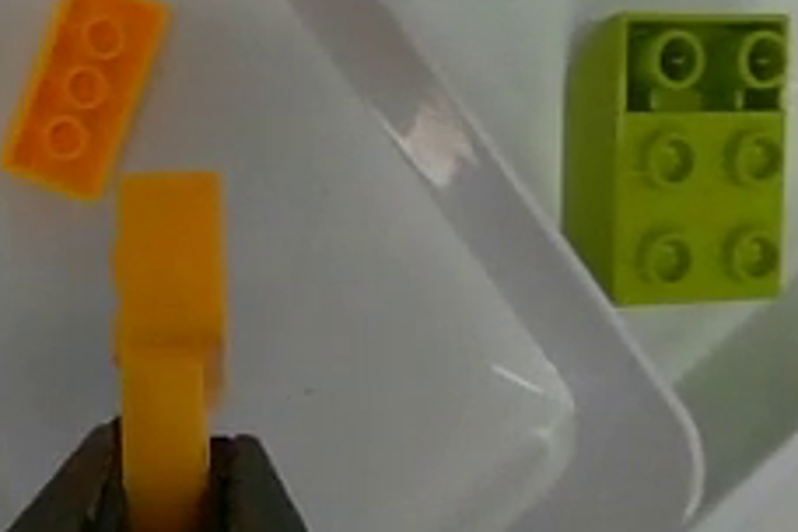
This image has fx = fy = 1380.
If a spotlight crossed the photo starting at the right edge, would it light the orange lego located at (75, 117) after or before lighting the centre?
after
If the orange lego located at (75, 117) were stacked directly on top of the small green brick located at (673, 127), which way would the orange lego located at (75, 117) have to shift sideways in the image: right or left?
right
Within the frame, could more equal-width items be lined up side by side to the left of the small green brick located at (673, 127) than to its right?
yes
